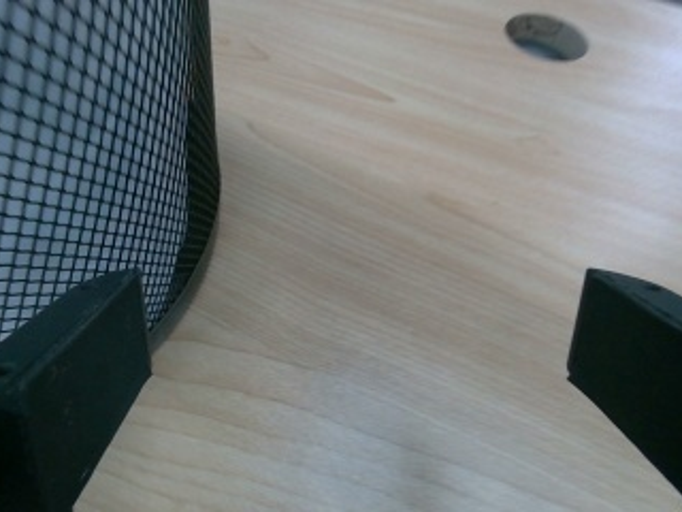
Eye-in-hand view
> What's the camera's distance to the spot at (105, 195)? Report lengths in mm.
122 mm.
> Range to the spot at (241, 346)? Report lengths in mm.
160 mm.
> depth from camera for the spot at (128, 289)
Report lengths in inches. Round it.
3 in.
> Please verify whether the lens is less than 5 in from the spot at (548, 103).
No.
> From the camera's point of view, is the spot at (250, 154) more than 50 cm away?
No.
